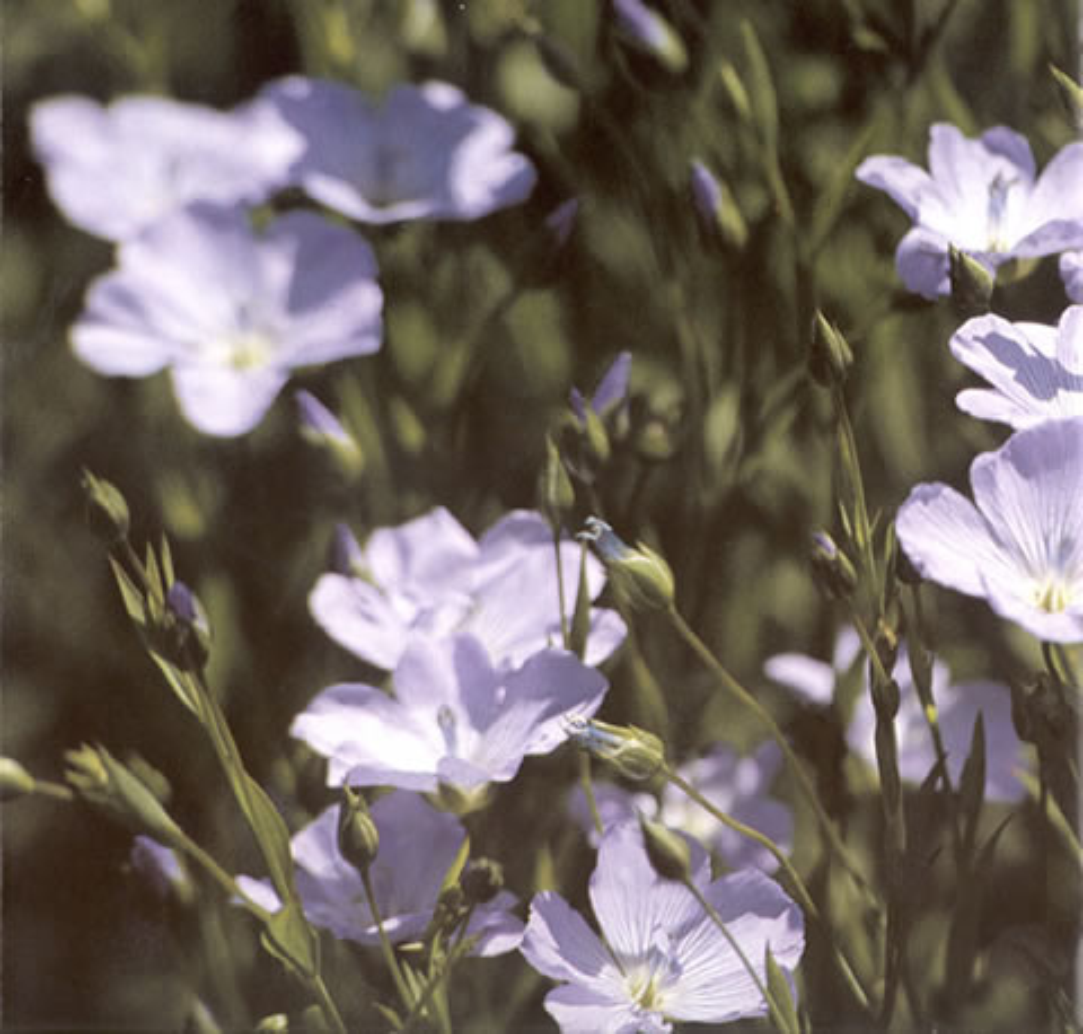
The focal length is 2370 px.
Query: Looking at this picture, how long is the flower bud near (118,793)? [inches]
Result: 0.4 inches
